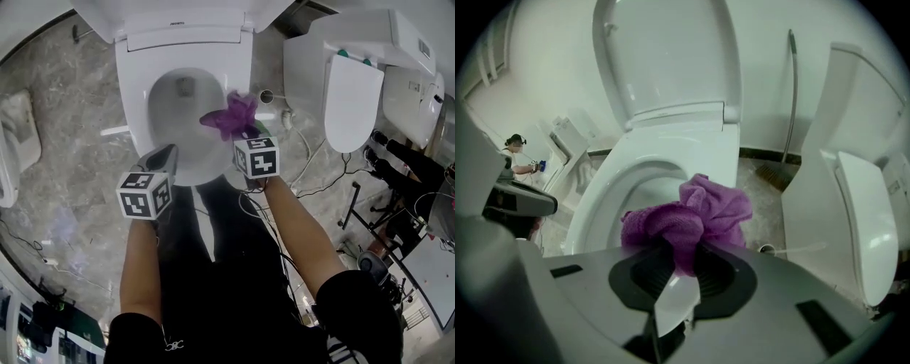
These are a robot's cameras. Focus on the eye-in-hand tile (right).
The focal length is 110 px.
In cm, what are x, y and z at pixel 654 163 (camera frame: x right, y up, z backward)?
(-7.7, 5.2, -29.9)

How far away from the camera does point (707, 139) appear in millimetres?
240

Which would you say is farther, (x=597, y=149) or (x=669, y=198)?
(x=597, y=149)

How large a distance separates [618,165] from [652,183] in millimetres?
158

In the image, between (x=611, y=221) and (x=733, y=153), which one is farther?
(x=611, y=221)

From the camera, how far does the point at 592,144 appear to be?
4.214 feet

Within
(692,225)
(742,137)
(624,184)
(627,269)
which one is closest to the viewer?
(627,269)

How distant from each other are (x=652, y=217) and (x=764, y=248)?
576 millimetres

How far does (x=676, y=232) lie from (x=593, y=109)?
132.5 centimetres

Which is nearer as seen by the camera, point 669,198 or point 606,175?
point 606,175

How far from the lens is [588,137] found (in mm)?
1166

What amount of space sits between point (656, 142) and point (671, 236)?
0.858 ft

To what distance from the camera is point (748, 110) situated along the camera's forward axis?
48.7 centimetres

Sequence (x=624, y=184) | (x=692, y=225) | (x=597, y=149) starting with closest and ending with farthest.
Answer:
(x=692, y=225) < (x=624, y=184) < (x=597, y=149)

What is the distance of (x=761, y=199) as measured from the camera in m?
0.564

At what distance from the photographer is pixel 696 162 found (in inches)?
8.59

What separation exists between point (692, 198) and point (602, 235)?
0.308 metres

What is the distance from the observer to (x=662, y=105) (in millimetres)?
304

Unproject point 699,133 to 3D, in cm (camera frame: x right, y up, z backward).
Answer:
(4.3, 11.9, -25.5)

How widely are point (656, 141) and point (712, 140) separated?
15.2cm

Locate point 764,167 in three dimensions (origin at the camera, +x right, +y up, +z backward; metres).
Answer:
(0.512, 0.090, -0.587)

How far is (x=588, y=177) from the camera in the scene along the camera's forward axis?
0.953 m

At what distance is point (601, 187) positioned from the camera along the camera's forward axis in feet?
0.833
